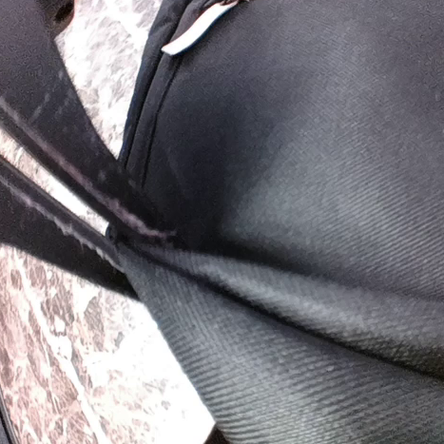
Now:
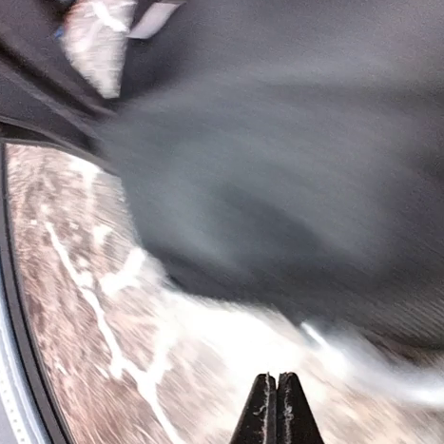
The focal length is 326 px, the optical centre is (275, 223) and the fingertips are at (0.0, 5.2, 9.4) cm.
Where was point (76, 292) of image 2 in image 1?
[51, 357]
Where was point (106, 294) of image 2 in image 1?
[87, 370]
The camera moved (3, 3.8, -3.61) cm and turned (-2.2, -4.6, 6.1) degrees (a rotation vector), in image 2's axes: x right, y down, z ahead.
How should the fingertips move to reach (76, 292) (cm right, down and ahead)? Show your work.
Match in image 1: (51, 357)
Lens distortion: too large to triangulate
Estimated depth ≈ 20.3 cm
Right of the camera ≈ -14.4 cm
Down from the camera ≈ 5.0 cm
From the fingertips = (right, down, depth) - fingertips = (-14.4, 5.0, 20.3) - (0.0, 5.2, 9.4) = (-14.4, -0.2, 10.9) cm
If I closed now, would that point be between the fingertips? no
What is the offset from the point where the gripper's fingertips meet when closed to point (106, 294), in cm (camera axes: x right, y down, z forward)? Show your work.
Match in image 1: (87, 370)
Lens distortion: too large to triangulate
Estimated depth ≈ 19.1 cm
Right of the camera ≈ -11.1 cm
Down from the camera ≈ 4.6 cm
From the fingertips = (right, down, depth) - fingertips = (-11.1, 4.6, 19.1) - (0.0, 5.2, 9.4) = (-11.1, -0.6, 9.7) cm
If I closed now, would that point be between the fingertips? no
